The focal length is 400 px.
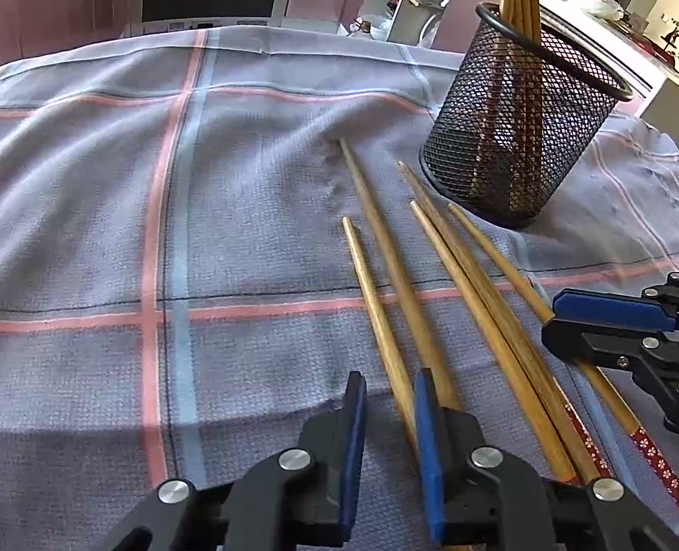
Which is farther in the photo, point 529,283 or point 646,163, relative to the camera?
point 646,163

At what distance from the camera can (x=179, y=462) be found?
0.339 feet

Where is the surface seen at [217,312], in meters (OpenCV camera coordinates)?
(-0.043, 0.013, 0.137)

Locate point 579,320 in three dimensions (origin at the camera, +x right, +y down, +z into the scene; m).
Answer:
(0.098, 0.019, 0.142)

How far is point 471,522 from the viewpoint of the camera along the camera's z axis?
0.205ft

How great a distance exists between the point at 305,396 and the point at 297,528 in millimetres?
60

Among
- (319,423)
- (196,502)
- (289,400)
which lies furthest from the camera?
(289,400)

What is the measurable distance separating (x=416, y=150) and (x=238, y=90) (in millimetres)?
115

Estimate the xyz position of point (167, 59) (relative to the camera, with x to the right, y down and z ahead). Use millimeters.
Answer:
(-122, -146, 225)

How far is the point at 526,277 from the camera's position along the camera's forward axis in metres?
0.178

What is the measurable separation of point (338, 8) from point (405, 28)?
2.447ft

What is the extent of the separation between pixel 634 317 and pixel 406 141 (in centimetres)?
15.9

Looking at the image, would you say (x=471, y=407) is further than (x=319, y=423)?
Yes

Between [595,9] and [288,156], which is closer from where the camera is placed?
[288,156]

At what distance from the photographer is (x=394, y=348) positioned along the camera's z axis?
14.1cm

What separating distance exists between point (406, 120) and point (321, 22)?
2.299 metres

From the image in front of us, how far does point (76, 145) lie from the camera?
0.542 feet

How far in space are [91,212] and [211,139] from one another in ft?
0.234

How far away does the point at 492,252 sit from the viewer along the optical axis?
7.09 inches

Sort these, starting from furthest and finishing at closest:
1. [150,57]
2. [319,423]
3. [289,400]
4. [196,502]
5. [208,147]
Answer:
[150,57]
[208,147]
[289,400]
[319,423]
[196,502]

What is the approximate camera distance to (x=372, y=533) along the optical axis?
0.102 m

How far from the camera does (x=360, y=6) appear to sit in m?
1.798

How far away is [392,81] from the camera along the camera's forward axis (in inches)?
10.51
